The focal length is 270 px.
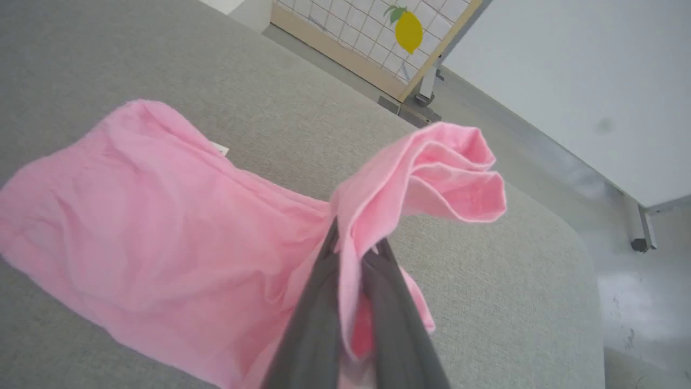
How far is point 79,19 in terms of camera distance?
23.1cm

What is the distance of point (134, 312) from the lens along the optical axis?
0.479ft

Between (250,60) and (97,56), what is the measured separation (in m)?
0.133

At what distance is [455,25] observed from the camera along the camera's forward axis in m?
0.636

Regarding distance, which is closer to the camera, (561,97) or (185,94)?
(185,94)

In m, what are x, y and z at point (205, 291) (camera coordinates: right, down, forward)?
(-0.084, 0.059, 0.160)

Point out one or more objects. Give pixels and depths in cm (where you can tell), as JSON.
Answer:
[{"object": "small white tag", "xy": [219, 147]}, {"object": "garment", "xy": [162, 227], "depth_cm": 15.7}]

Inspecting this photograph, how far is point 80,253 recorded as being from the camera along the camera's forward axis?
138mm

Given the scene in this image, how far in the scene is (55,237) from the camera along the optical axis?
0.138 metres

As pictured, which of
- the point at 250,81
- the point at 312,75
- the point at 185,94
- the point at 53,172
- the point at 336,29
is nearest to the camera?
the point at 53,172

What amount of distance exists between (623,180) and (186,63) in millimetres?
1438

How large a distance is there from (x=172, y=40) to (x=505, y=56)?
893mm

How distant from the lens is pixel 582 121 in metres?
0.871

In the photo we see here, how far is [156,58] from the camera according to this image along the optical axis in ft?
0.798

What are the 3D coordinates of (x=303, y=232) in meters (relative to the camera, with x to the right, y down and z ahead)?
(-0.030, 0.028, 0.194)

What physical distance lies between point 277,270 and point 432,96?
0.871m

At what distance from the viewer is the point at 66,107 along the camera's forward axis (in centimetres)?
19.8

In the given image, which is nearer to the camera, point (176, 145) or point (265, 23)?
point (176, 145)
